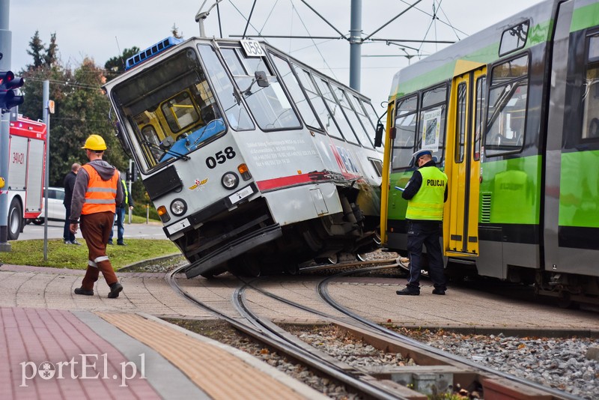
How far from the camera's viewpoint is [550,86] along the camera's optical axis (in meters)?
10.1

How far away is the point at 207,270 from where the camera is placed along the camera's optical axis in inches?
510

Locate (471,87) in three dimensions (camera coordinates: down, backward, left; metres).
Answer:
(-1.51, -12.33, -2.30)

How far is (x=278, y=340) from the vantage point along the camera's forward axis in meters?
7.53

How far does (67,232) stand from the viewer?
66.9 feet

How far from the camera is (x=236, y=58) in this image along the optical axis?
13.6 metres

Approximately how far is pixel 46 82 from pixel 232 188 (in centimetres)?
507

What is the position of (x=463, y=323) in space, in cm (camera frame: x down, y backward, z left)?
(119, -891, -159)

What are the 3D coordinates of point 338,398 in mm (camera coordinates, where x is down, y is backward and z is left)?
(1179, -5461, -229)

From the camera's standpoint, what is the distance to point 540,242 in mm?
10141

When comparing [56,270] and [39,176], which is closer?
[56,270]

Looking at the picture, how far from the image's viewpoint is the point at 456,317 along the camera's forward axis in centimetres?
944

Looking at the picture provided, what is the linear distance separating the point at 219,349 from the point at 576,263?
4.57 meters

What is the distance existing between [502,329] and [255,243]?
191 inches

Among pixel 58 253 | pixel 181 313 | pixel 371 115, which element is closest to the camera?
pixel 181 313

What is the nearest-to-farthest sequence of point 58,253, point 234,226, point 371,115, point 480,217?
1. point 480,217
2. point 234,226
3. point 58,253
4. point 371,115

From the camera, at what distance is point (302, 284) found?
45.4 feet

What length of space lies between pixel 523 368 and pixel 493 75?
5.53 meters

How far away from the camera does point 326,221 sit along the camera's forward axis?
46.1ft

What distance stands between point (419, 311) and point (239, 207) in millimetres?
3930

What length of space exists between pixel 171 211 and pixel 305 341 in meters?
5.68

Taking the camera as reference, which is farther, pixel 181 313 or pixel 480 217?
pixel 480 217

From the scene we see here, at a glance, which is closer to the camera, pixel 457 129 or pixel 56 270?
pixel 457 129
